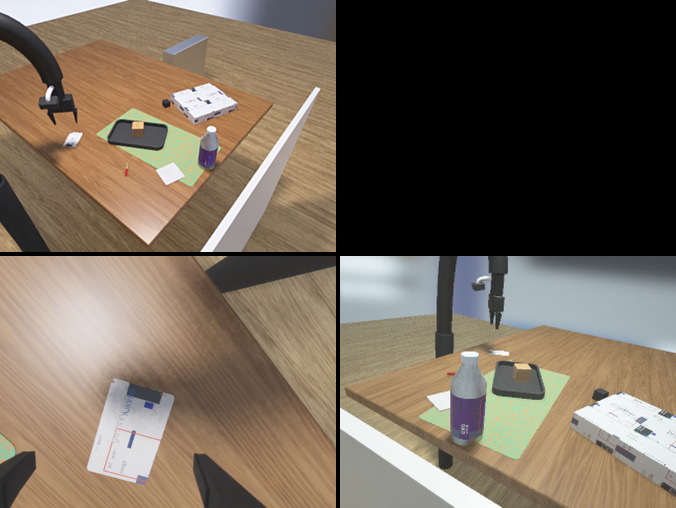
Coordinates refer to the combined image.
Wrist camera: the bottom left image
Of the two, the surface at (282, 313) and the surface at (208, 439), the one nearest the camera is the surface at (208, 439).
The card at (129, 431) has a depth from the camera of 0.258 m.
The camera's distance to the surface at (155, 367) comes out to 0.248 m.
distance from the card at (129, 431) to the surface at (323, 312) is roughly 1.074 m
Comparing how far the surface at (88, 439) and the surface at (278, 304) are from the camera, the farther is the surface at (278, 304).
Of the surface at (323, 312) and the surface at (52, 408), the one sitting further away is the surface at (323, 312).
